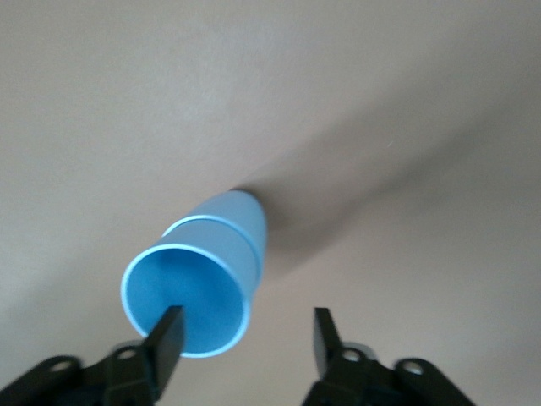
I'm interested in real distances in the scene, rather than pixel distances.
Query: distance from point 500,389 to point 234,165? Round it.
Result: 39 cm
Query: What's the camera depth reading for point 442,260? Round it.
Result: 33 cm
Query: Now find how far point 249,114 is from point 290,288. Round it.
Result: 19 cm
Query: Tell me the distance between point 525,25 and point 442,260. Round it.
Result: 22 cm
